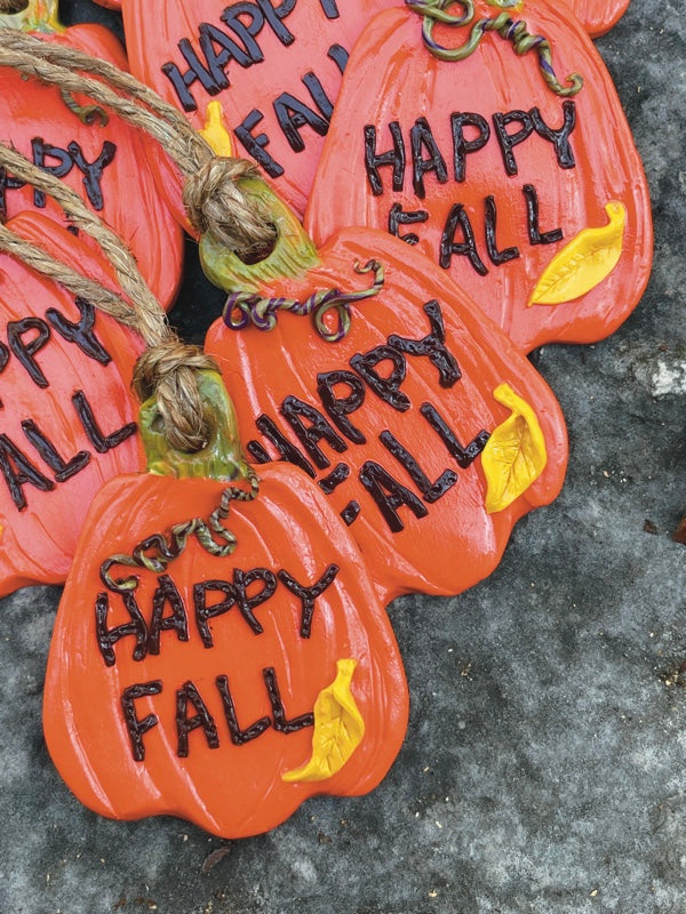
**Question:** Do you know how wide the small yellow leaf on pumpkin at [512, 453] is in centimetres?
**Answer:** 1.4 cm

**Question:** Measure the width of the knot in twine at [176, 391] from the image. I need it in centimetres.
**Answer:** 1.8 cm

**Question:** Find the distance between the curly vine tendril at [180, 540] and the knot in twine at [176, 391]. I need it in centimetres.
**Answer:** 3.3 cm

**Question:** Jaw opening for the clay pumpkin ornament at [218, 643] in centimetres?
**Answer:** 7.4 cm

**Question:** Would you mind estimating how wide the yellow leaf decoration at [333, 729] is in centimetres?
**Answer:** 1.1 cm

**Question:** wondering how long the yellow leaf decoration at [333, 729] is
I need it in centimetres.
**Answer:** 2.7 cm

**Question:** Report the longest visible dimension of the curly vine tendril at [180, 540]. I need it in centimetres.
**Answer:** 3.9 cm

